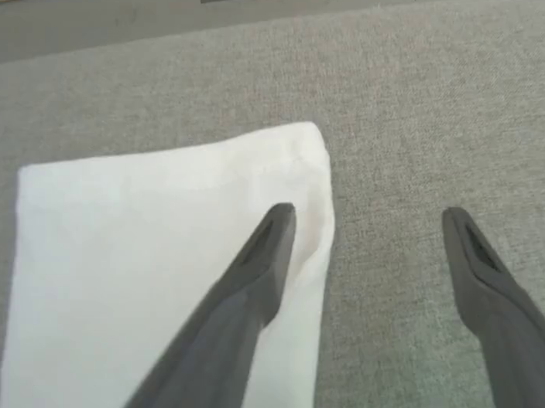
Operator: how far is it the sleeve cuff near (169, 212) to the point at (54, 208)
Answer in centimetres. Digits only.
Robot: 4.1
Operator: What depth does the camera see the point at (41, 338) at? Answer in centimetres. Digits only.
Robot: 13.5
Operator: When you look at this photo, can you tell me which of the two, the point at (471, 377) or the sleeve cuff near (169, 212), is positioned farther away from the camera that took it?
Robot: sleeve cuff near (169, 212)
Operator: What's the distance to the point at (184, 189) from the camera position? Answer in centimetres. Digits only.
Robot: 14.6
